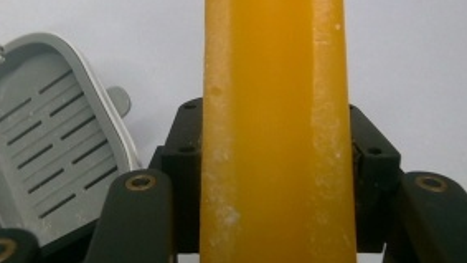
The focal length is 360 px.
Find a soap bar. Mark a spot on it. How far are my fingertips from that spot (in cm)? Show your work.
Where the fingertips would meet: pixel (258, 120), depth ~ 10.8 cm
Soap bar: pixel (278, 247), depth ~ 7.2 cm
Ahead = object depth - fingertip depth = 7.2 - 10.8 = -3.6 cm
Right of the fingertips ~ 0.2 cm
Down from the fingertips ~ 2.7 cm
Distance = sqrt(ahead**2 + right**2 + down**2) = sqrt((-3.6)**2 + 0.2**2 + 2.7**2) = 4.5 cm
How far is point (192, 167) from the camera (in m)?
0.082
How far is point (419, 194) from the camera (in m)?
0.072
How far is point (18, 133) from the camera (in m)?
0.211
